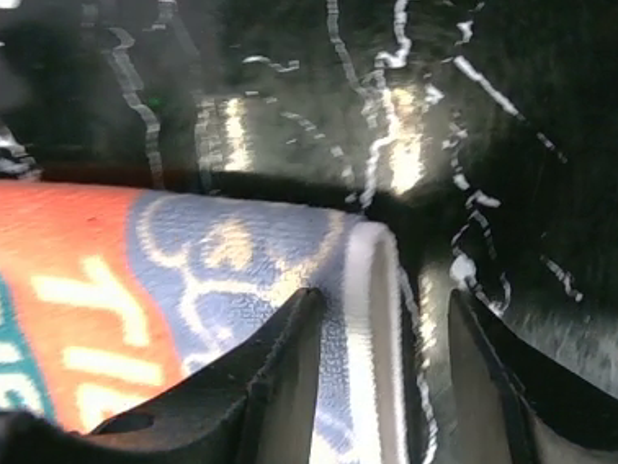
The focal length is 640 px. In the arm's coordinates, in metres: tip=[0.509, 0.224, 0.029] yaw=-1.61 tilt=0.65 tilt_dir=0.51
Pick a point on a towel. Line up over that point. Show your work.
Towel: pixel (54, 301)
Spot straight below the gripper: (388, 300)
Error right in the image ≈ -0.106 m
Error up in the image ≈ -0.016 m
Image right, in the arm's axes = (cos(yaw), sin(yaw)) = (cos(-1.61), sin(-1.61)) = (-0.039, -0.999)
Image up, in the arm's axes = (-sin(yaw), cos(yaw)) = (0.999, -0.039)
Move = error right × image right + error up × image up = -0.106 × (-0.039, -0.999) + (-0.016) × (0.999, -0.039) = (-0.012, 0.107) m
Goal = tip + move = (0.509, 0.224) + (-0.012, 0.107) = (0.497, 0.331) m
Length of the move = √((-0.012)² + 0.107²) = 0.108 m
Lined up already (within 0.02 m)? 0.108 ≥ 0.02, so no
